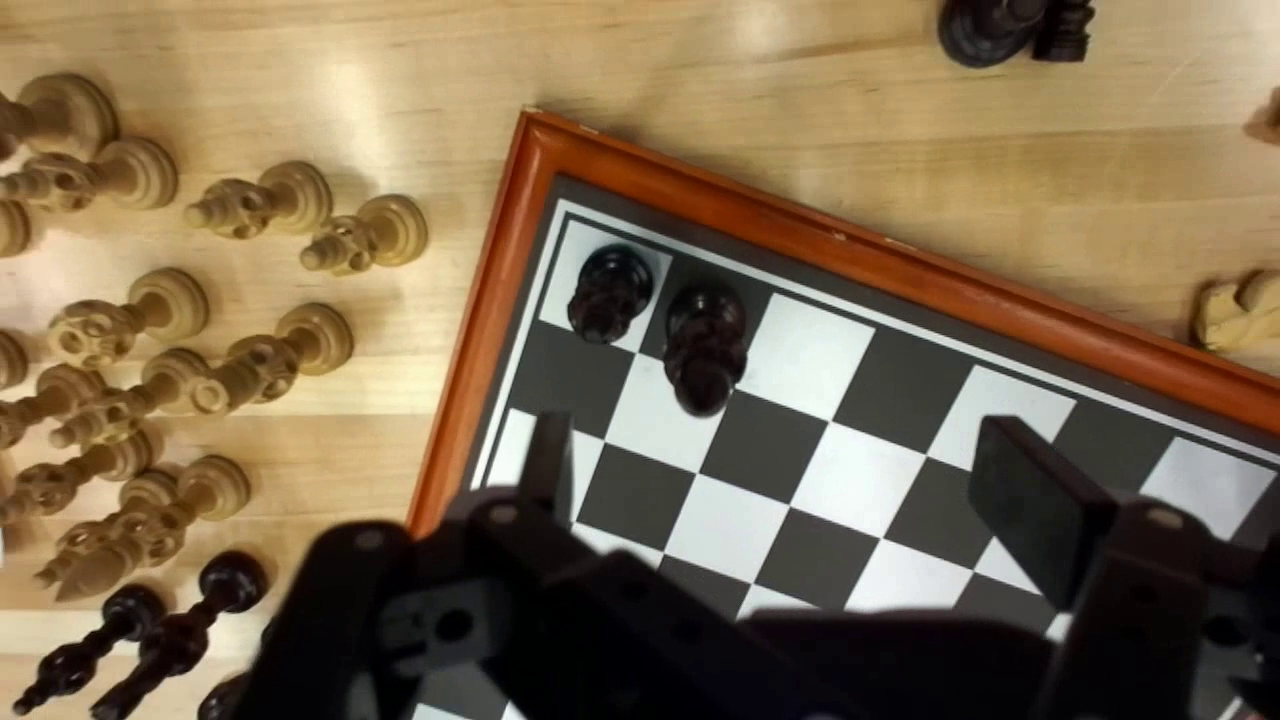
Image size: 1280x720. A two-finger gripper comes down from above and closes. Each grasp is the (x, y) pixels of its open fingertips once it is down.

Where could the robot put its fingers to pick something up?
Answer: [[98, 532], [187, 552]]

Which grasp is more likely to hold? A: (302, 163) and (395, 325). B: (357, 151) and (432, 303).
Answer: A

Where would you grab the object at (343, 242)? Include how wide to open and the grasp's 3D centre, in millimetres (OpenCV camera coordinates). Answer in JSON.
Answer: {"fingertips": [[286, 254], [431, 230]], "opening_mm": 55, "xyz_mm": [-100, -42, 259]}

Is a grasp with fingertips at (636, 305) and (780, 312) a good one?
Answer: No

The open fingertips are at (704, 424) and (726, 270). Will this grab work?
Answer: Yes

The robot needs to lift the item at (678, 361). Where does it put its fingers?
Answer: [[634, 344], [776, 354]]

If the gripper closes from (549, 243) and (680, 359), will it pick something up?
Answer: No

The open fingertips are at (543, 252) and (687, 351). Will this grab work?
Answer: No

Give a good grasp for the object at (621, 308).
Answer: [[592, 369], [615, 225]]

